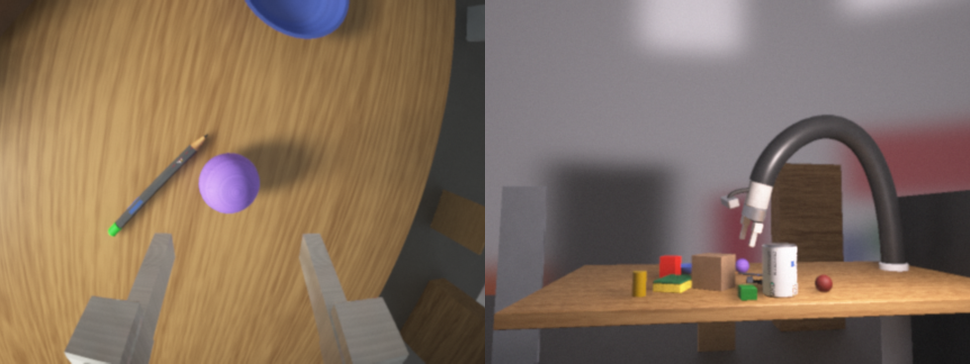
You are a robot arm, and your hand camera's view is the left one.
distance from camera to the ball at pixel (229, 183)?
173 millimetres

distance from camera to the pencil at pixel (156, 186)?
194 millimetres

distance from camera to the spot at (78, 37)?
153 millimetres

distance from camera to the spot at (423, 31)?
231 millimetres

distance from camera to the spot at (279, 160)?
224 millimetres

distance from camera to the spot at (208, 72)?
188 millimetres

